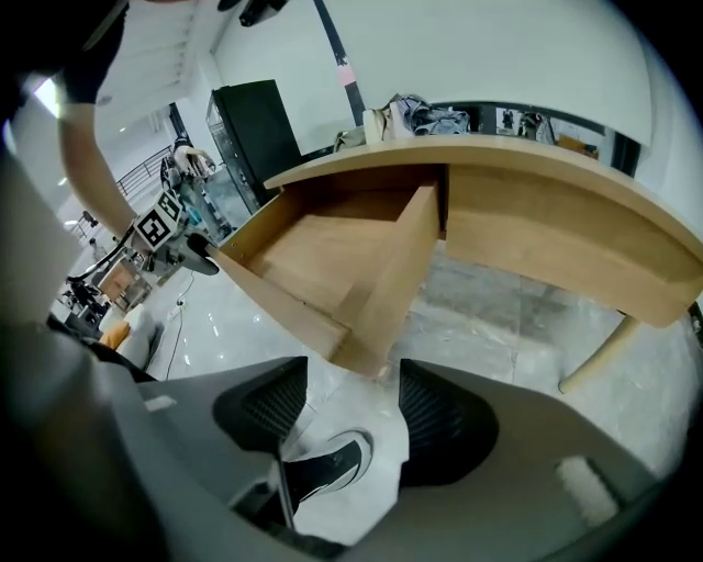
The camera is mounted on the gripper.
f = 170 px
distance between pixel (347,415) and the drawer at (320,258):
38.3 centimetres
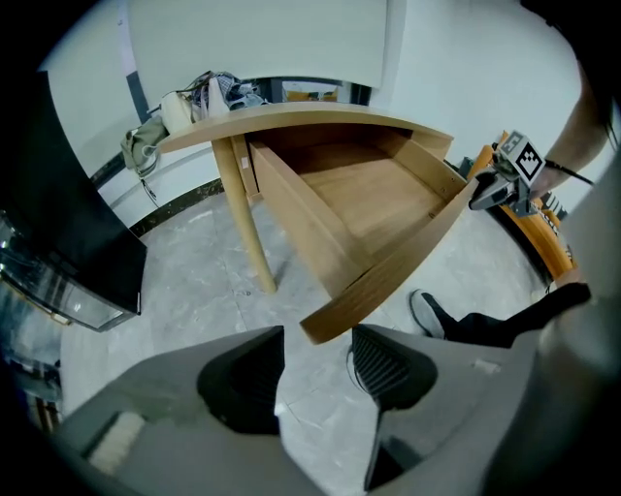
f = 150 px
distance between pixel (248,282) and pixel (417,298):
57.7 centimetres
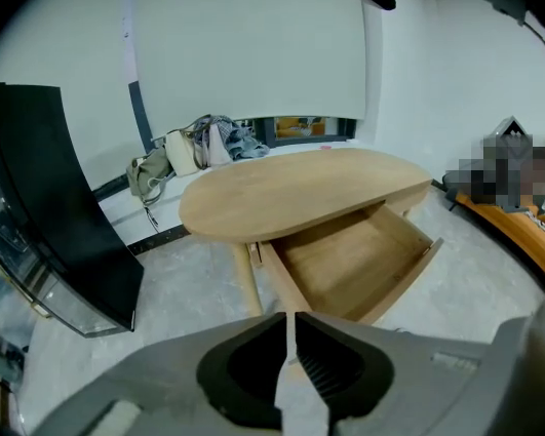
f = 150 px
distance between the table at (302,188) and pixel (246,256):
20.6 centimetres
